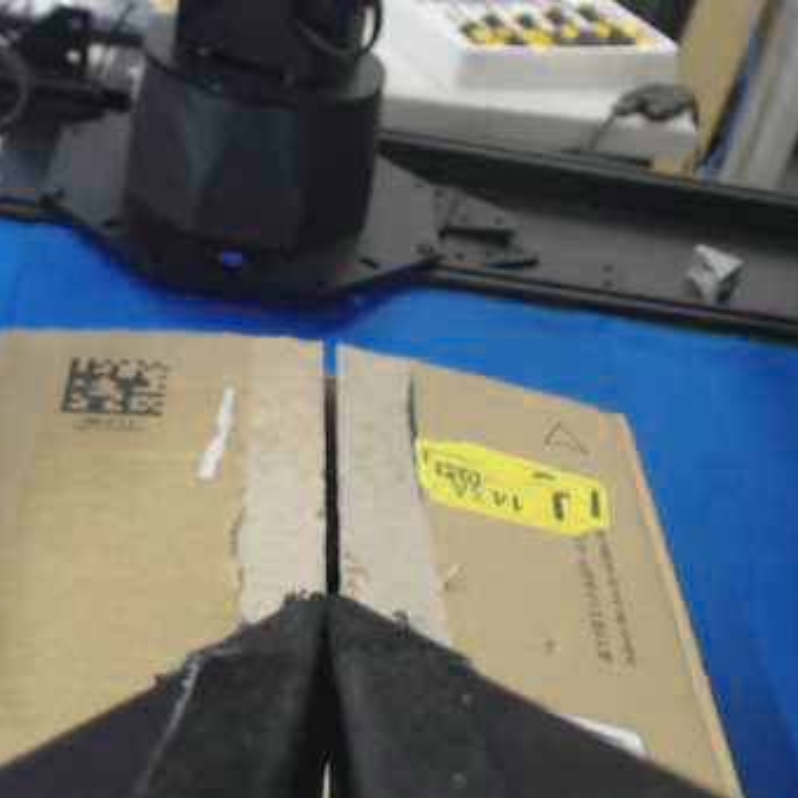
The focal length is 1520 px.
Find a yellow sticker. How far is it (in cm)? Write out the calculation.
Position in the image: (463, 475)
Edge pixels: (417, 462), (609, 517)
Size in pixels = √((609 − 417)² + (517 − 462)²) = 200 px
True size ≈ 6.1 cm
Depth = focal length × true size ÷ size in pixels = 1520 × 6.1 ÷ 200 = 46.4 cm
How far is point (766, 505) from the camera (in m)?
0.690
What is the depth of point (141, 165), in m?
0.763
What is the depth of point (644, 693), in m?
0.400
